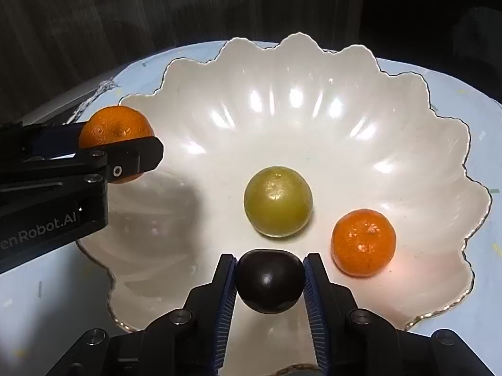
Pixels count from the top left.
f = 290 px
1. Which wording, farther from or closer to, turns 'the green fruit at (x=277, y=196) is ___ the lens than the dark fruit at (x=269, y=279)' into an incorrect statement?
Closer to.
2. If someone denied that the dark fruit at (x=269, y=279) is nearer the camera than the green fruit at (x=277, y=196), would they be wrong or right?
Wrong.
